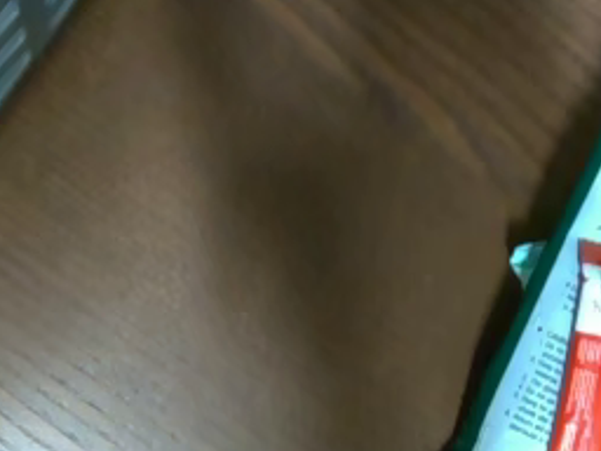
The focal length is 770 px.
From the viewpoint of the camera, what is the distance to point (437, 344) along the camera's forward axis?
0.291m

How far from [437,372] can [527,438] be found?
4.4cm

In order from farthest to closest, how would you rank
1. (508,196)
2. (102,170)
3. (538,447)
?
(508,196) → (102,170) → (538,447)

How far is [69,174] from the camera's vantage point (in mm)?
276

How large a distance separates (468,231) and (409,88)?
6.0cm

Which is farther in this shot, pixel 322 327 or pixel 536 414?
pixel 322 327

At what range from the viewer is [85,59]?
282 mm

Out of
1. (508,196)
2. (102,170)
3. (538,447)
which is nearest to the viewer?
(538,447)

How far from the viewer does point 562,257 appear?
265 mm

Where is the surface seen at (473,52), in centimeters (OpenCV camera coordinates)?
(6.9, -6.8, 30.7)

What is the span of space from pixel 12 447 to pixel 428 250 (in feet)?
0.544

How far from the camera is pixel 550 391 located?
25.9 centimetres

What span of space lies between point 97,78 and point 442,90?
0.427 ft

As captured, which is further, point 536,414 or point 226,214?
point 226,214

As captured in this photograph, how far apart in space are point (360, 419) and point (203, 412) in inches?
2.31

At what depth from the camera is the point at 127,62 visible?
0.932 feet

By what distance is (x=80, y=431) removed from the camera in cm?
26.7

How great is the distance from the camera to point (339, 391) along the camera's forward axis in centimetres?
28.3

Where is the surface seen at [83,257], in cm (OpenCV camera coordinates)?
(-7.6, 1.2, 27.4)

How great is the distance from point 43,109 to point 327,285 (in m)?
0.119

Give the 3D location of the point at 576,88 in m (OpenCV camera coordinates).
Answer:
(0.114, -0.056, 0.312)

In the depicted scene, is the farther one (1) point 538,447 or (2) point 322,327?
(2) point 322,327

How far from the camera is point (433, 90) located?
302 millimetres
